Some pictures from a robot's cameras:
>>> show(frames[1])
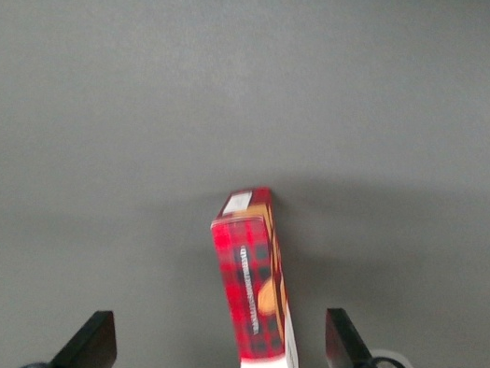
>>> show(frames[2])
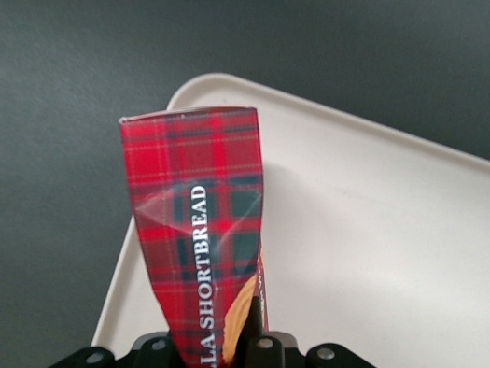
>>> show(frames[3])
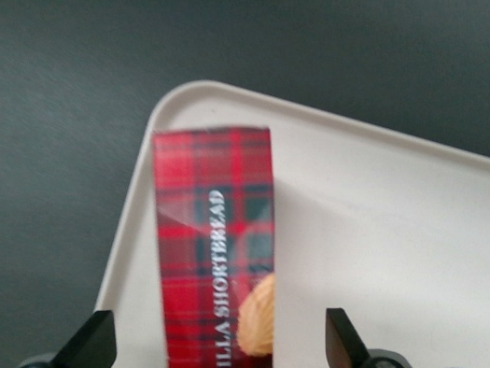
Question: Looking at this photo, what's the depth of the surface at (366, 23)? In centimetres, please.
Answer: 23.8 centimetres.

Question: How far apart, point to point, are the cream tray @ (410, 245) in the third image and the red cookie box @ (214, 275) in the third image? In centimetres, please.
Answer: 15.7 centimetres.

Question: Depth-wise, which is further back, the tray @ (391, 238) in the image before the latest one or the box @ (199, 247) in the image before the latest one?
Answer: The tray.

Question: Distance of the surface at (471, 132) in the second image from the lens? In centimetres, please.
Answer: 26.0 centimetres.

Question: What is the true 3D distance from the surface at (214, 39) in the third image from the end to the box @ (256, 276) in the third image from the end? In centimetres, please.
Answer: 21.8 centimetres.

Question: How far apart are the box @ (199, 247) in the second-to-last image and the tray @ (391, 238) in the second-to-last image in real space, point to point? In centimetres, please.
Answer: 17.7 centimetres.

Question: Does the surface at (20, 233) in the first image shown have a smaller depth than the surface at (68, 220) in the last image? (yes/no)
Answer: No.

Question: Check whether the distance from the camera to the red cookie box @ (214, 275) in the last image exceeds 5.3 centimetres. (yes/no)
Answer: Yes.

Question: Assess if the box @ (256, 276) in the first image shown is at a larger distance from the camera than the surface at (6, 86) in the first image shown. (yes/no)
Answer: No.

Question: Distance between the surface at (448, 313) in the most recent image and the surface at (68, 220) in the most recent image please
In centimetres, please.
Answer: 24.1 centimetres.

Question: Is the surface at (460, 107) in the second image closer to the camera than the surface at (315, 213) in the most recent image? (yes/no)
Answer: No.

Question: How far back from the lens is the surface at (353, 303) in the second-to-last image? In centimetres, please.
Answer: 24.7 centimetres.

